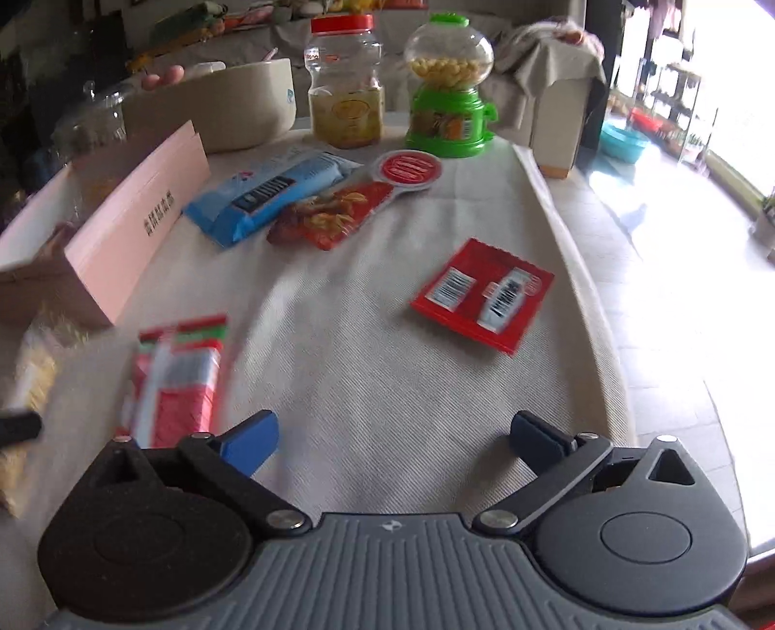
### Which side of the flat red sachet seen at (484, 293), right or left in the camera view, faces away from the red-lidded plastic jar?
right

### Suppose a radar at the camera lens pinged once. Would the echo off the blue packet seen at (271, 189) arrive before the echo off the long red-and-white packet seen at (177, 378)?
no

### Relative to the long red-and-white packet seen at (177, 378), does the blue packet seen at (271, 189) belong to the foreground or the background of the shot?
the background

### Using top-left origin pixel coordinates, which of the blue packet seen at (271, 189) or the red-lidded plastic jar has the minimum vertical coordinate?
the red-lidded plastic jar

### One person says the blue packet seen at (271, 189) is left of the green candy dispenser in the camera view; another says right. Which word did the mistaken person use: right or left?
right

### In a mirrored copy of this image, which would be further right, the red-lidded plastic jar or the flat red sachet seen at (484, 293)?
the red-lidded plastic jar

